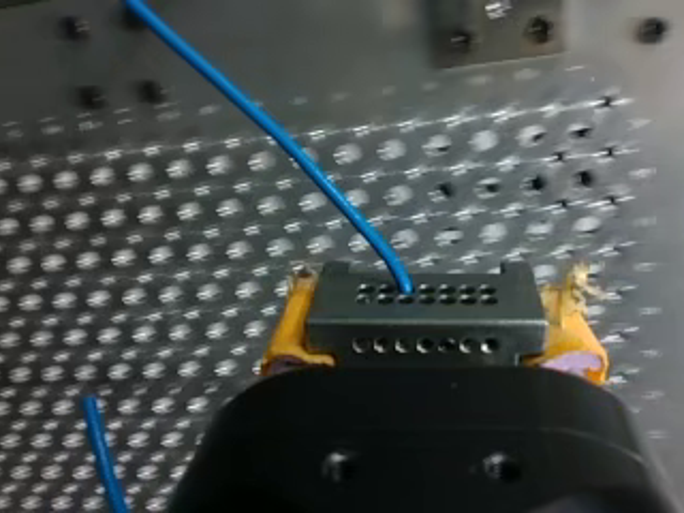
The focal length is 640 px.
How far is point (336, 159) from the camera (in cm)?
28.4
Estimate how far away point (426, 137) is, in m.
0.28
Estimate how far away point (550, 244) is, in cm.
27.9
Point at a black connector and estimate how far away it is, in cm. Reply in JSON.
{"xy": [422, 332], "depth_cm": 11.6}
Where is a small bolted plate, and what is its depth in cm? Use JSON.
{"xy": [496, 26], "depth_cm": 25.4}
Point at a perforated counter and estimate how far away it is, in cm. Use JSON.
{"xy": [133, 266], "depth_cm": 31.6}
